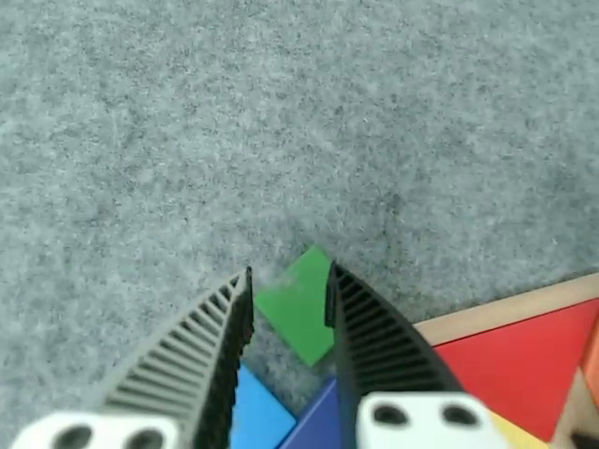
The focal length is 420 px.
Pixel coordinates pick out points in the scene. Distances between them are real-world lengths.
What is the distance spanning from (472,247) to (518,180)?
4.5 cm

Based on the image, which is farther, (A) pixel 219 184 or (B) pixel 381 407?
(A) pixel 219 184

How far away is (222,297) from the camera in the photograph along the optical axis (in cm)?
11.2

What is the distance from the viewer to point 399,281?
0.190m

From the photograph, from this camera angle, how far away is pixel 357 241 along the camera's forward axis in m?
0.192

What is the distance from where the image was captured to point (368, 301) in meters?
0.112

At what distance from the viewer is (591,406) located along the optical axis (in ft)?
0.588

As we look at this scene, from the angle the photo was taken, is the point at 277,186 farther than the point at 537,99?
No

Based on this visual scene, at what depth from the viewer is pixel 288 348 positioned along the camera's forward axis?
177mm

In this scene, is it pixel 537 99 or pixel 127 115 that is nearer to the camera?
pixel 127 115

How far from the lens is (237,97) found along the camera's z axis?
0.203 meters

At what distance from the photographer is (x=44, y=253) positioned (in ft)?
0.567

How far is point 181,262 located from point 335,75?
0.119 meters

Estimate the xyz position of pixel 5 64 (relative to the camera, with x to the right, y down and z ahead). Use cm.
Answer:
(-13.4, -7.4, 19.2)

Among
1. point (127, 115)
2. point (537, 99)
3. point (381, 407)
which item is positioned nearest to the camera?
point (381, 407)

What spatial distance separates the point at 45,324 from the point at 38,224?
0.134 feet

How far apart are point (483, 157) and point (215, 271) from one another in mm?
142

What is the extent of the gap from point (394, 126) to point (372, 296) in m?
0.120

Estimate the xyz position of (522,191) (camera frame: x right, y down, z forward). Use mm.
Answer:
(111, -17, 210)

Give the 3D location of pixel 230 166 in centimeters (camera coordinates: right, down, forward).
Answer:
(-3.1, -2.7, 19.4)

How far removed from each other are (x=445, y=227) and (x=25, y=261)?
18.2 centimetres

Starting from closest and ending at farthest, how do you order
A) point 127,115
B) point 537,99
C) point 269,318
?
point 269,318, point 127,115, point 537,99

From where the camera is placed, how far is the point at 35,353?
6.48 inches
